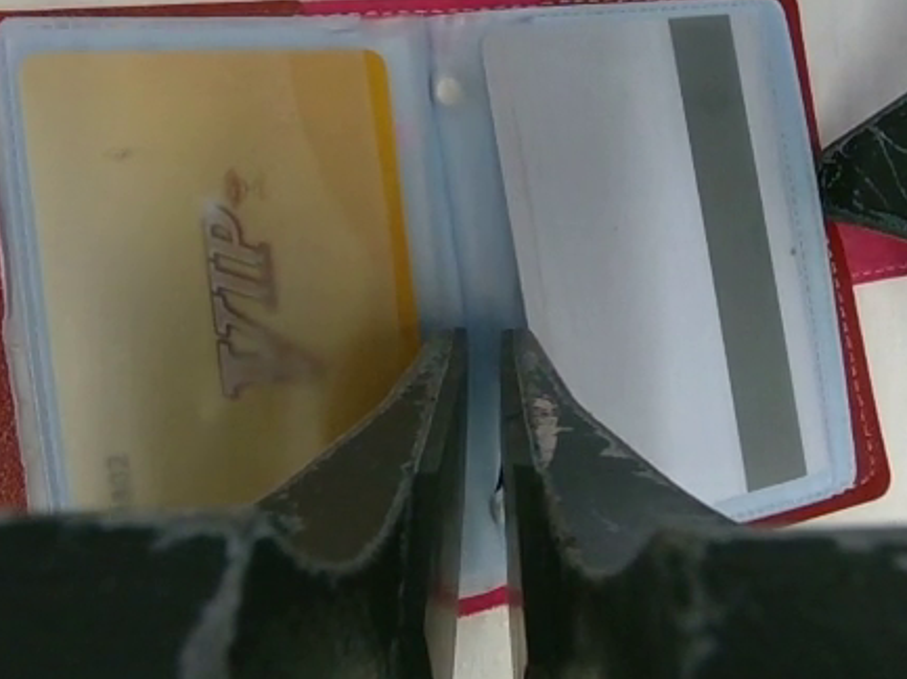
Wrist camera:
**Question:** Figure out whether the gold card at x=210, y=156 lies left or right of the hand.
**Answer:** left

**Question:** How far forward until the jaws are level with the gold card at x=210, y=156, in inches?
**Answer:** 0.4 in

